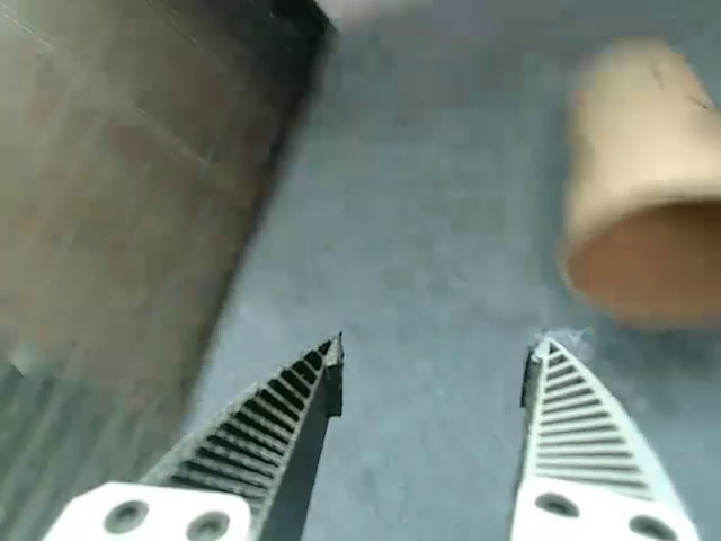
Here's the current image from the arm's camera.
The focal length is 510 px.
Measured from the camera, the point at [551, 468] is 82 millimetres away.
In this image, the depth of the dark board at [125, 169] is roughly 390 millimetres.
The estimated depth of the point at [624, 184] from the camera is 169 millimetres.
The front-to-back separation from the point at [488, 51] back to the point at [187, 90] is 64 millimetres.
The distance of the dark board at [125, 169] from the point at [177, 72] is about 91 millimetres.
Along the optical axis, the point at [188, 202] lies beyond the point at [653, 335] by 214 millimetres.
